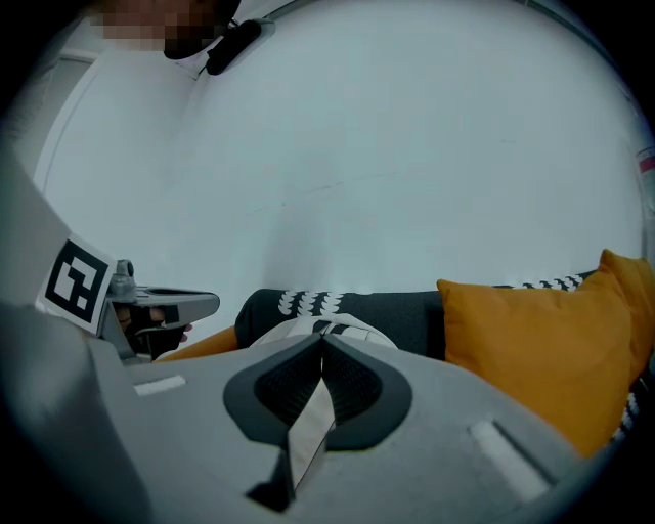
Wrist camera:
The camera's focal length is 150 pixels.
I need to know which is nearer the camera, the point at 347,193 or the point at 259,133. point at 347,193
I'm checking: the point at 272,231 further than 0.3 m from the camera? Reply YES or NO. YES.
Please estimate how far the point at 259,133 lies from the point at 347,193. [m] Leave out the unit. 0.445
